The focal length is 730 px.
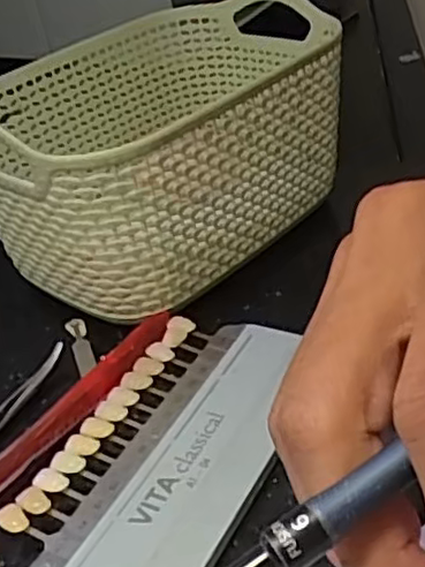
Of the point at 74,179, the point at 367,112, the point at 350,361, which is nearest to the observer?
the point at 350,361

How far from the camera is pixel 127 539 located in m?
0.215

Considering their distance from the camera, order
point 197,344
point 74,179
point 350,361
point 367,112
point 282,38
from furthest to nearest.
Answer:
point 367,112
point 282,38
point 197,344
point 74,179
point 350,361

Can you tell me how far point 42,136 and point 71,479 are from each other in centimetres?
18.6

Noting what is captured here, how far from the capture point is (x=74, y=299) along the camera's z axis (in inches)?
12.33

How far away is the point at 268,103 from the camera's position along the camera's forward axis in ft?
0.976

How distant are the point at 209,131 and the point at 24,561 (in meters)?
0.161

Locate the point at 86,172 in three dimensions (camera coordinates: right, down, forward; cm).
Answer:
(-4.3, -3.8, 25.8)

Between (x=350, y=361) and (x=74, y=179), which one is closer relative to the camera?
(x=350, y=361)

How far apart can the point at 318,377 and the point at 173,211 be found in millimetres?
154

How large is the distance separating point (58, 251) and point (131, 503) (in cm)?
11.2

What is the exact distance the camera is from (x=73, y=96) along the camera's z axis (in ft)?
1.209

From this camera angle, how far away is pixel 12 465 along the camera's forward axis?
0.246 meters

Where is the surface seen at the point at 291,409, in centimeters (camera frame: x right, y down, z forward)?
(1.5, 2.4, 13.6)

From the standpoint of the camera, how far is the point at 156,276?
0.952 feet

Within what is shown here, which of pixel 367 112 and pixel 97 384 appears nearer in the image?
pixel 97 384

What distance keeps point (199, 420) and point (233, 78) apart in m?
0.222

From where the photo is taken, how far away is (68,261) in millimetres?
294

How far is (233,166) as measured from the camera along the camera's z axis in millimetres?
295

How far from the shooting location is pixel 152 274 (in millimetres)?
289

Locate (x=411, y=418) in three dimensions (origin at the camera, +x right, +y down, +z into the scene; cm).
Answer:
(3.2, 2.2, 11.5)

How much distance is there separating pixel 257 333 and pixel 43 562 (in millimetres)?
116
